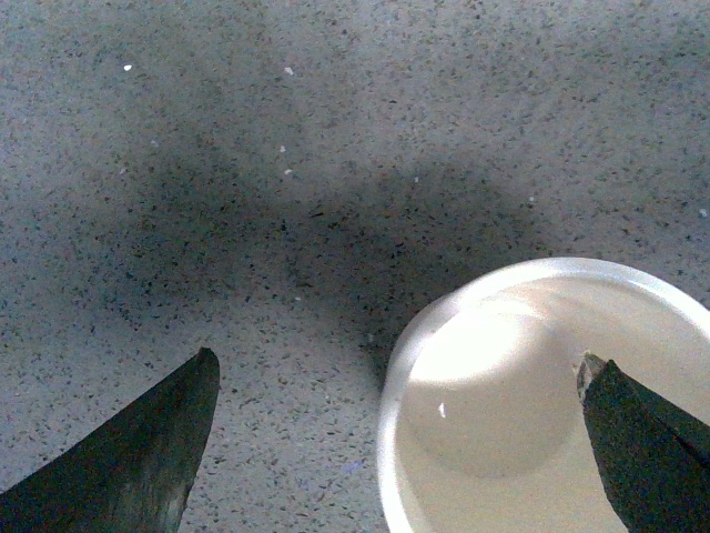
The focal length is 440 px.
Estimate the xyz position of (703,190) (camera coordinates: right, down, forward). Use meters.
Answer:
(0.152, -0.036, 0.190)

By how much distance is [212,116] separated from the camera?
204 millimetres

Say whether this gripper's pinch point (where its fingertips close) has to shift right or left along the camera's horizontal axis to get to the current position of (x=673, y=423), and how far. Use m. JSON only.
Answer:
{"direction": "right", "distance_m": 0.047}

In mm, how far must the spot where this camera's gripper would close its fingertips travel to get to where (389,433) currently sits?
16

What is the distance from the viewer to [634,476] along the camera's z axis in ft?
0.272

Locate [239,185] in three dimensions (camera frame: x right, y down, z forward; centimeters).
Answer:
(-5.2, -3.9, 19.9)

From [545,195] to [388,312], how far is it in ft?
0.280

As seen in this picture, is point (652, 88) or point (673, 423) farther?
point (652, 88)

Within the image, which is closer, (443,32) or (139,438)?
(139,438)

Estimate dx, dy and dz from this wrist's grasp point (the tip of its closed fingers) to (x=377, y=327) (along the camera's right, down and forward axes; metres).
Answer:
(0.001, 0.002, 0.087)

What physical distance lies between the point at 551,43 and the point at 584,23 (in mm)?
18

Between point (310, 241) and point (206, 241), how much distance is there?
4.6 centimetres

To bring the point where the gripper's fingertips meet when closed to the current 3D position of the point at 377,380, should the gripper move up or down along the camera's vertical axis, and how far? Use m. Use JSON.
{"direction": "down", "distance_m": 0.024}

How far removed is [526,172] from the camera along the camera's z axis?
0.194m

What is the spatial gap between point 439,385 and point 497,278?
8.8cm

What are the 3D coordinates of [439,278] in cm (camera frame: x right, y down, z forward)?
(3.7, 0.2, 19.1)

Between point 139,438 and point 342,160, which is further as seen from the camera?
point 342,160

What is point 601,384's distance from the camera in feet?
0.300

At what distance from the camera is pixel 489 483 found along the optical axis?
17.6 cm

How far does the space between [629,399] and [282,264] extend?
141mm

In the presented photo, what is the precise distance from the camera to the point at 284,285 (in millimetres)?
193

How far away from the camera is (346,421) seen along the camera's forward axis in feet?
0.608

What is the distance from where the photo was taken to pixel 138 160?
0.202 m

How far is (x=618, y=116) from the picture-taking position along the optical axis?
19.7cm

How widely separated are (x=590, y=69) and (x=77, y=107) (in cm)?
24.0
